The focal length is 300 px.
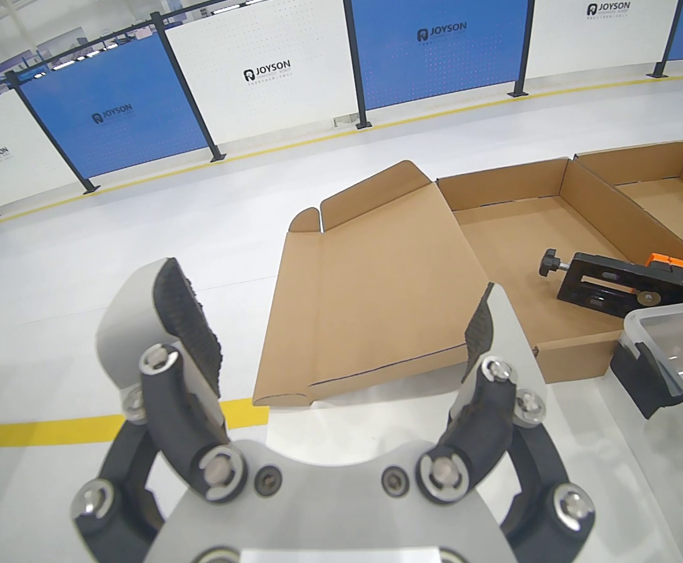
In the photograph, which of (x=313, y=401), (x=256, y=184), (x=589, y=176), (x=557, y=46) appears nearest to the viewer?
(x=313, y=401)

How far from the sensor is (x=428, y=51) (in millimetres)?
2303

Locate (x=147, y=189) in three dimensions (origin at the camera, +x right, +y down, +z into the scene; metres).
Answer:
(-1.679, -0.793, 2.456)

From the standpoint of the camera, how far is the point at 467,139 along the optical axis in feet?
6.746

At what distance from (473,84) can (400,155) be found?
1.249 m

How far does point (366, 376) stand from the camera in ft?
0.880

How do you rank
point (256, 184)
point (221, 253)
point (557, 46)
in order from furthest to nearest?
1. point (557, 46)
2. point (256, 184)
3. point (221, 253)

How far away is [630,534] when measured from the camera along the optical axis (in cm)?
19.9

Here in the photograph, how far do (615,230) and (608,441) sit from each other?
0.923 ft

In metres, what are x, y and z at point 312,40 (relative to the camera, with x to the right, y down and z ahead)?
(-0.223, -1.869, 2.182)

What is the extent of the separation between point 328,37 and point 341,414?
275.2 cm

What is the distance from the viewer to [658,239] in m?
0.322

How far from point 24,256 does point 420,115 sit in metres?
3.395

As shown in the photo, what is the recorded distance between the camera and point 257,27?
211.6cm

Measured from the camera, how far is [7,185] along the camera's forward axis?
2786 mm

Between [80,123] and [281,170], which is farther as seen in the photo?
[80,123]

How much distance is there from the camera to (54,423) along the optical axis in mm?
1059

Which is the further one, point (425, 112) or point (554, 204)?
point (425, 112)

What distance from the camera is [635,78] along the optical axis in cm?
245.4

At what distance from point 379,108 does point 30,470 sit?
315.3cm

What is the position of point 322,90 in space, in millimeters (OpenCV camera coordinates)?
(-161, -1630, 2450)

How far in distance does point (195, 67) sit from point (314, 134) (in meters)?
1.104
